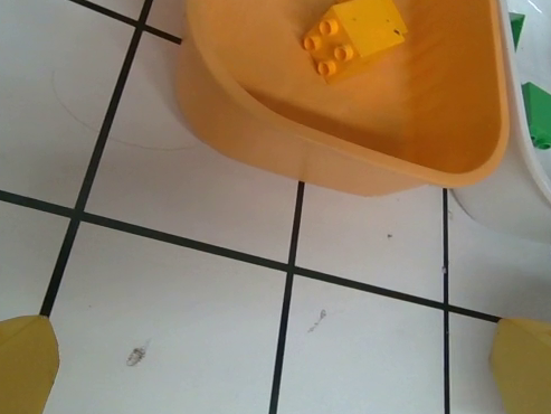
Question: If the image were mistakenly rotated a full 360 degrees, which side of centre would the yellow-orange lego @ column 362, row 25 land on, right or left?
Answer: right

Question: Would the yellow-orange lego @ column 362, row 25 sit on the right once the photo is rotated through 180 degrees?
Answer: no

